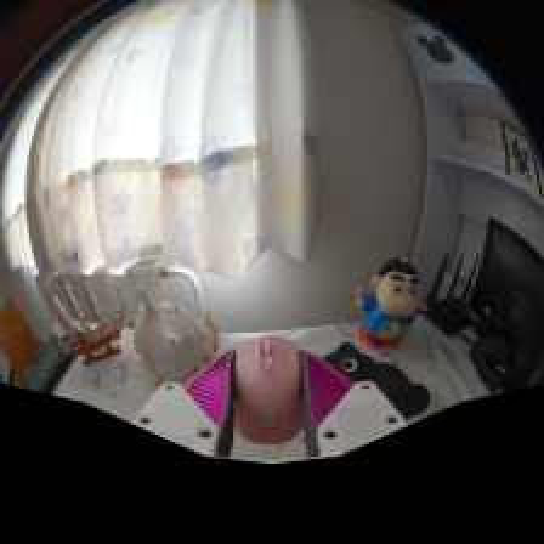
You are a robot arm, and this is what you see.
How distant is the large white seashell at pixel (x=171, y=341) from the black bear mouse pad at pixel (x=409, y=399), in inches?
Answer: 19.2
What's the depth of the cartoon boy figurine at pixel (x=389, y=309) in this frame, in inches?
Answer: 15.7
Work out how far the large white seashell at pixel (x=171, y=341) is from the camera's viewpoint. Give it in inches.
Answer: 12.4
